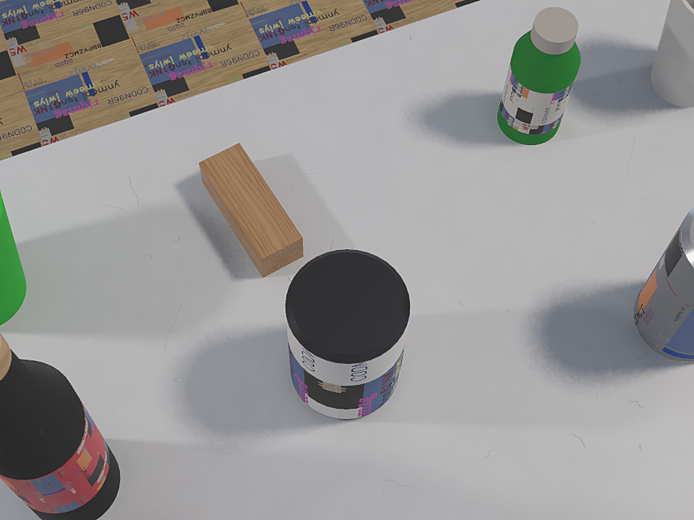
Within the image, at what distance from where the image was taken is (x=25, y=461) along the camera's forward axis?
565 mm

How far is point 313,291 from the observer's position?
0.646 meters

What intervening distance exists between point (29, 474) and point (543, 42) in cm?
42.5

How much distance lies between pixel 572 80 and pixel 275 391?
0.298m

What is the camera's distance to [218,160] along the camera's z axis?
0.780 meters

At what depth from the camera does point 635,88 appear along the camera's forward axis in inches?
33.44

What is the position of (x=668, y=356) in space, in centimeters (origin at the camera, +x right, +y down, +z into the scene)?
(21.8, 6.5, 74.2)

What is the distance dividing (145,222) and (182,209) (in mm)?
28

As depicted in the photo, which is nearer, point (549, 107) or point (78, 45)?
point (549, 107)

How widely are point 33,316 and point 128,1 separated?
1357mm

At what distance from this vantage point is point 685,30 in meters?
0.766

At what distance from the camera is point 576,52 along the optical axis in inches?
29.69

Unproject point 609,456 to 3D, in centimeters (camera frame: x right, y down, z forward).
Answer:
(17.2, 12.9, 71.7)

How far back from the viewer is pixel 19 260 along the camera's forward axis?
28.85 inches

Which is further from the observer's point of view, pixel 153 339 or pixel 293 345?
pixel 153 339

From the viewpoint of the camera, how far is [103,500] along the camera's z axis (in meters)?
0.679

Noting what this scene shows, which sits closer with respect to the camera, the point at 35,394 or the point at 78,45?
the point at 35,394
